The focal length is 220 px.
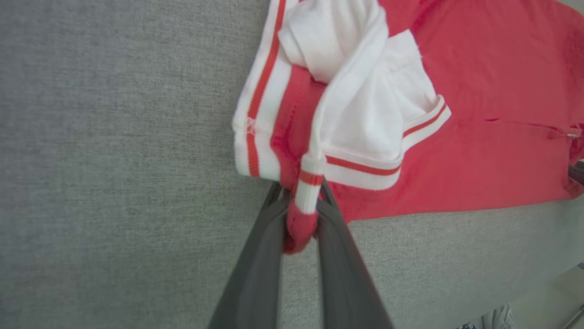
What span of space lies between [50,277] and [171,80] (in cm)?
10.4

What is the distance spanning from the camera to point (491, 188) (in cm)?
18.4

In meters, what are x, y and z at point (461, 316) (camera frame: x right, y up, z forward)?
(0.153, -0.144, 0.191)

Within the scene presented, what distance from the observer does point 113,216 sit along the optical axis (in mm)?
99

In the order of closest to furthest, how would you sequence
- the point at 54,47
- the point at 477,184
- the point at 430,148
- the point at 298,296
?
the point at 54,47 → the point at 298,296 → the point at 430,148 → the point at 477,184

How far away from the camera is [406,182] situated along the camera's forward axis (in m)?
0.150

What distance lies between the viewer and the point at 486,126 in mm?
178

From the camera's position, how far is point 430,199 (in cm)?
16.0

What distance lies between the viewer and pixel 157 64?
0.103m

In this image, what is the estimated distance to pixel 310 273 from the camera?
13.3 centimetres

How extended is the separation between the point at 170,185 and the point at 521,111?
285 mm

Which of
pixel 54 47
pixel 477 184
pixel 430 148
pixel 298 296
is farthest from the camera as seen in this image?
pixel 477 184

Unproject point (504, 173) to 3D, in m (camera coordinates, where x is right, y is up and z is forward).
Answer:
(0.188, -0.014, 0.189)

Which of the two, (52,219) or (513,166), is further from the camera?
(513,166)

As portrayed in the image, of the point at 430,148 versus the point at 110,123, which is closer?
the point at 110,123

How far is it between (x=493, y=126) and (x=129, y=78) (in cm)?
25.6

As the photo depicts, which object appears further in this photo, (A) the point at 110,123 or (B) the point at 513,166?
(B) the point at 513,166

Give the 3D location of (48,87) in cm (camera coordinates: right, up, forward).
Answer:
(-10.5, 3.0, 9.0)

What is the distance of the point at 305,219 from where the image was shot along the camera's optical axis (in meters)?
0.073

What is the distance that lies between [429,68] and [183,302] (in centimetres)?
20.8

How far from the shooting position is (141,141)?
0.332 ft

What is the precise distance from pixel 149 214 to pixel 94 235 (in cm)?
2.4
